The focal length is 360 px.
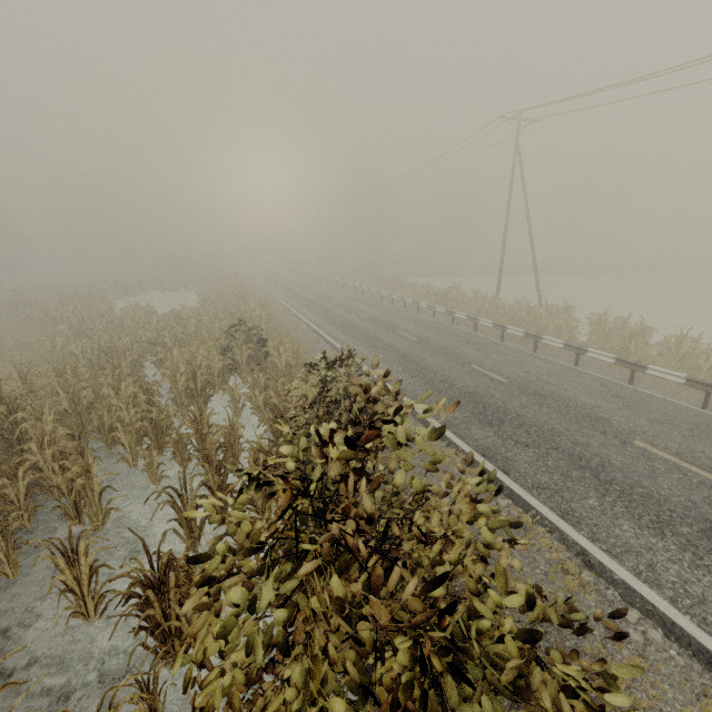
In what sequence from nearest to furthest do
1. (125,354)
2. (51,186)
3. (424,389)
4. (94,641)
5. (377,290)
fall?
1. (94,641)
2. (424,389)
3. (125,354)
4. (377,290)
5. (51,186)

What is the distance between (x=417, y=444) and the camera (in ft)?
9.65

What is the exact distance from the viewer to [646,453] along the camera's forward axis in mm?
7875

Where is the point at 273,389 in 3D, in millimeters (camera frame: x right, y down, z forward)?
(-2201, 901, 9453)

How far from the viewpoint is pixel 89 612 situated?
5.09 m

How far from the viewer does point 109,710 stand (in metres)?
3.27

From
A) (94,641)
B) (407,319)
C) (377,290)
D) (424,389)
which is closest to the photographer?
(94,641)

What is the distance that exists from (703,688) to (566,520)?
2395 millimetres

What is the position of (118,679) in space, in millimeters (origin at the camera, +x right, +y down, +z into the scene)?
(-3028, 4121, 4539)

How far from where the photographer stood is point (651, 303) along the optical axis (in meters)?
30.1

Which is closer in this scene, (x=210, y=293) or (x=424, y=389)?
(x=424, y=389)

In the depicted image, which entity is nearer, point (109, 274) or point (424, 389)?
point (424, 389)

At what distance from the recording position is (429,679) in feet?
7.89

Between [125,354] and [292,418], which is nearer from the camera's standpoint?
[292,418]

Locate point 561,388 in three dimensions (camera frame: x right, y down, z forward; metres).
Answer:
(6.53, 1.04, 11.33)

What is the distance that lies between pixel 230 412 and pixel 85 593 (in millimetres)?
6730

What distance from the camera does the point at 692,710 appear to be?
3840 millimetres
